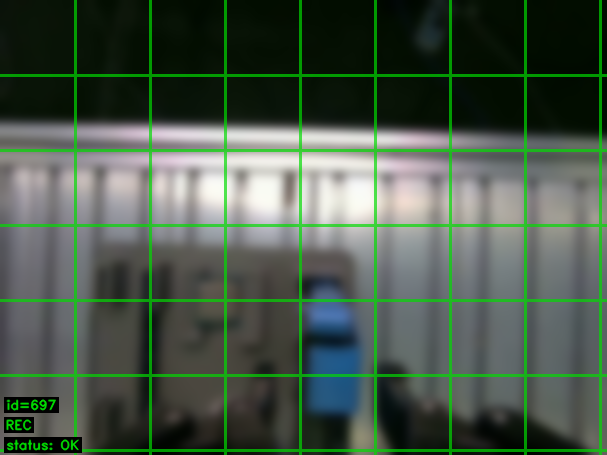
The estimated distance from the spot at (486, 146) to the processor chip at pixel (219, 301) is 0.249 metres.
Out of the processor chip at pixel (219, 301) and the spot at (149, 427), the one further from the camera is the processor chip at pixel (219, 301).
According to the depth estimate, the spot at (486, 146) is 0.306 metres from the camera.
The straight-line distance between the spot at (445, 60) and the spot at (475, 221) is 1.014 metres.
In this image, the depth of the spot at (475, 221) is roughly 0.308 metres.
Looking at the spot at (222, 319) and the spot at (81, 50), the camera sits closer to the spot at (222, 319).
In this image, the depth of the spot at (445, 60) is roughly 1.132 metres.
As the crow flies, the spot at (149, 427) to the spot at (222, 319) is 0.194 metres.
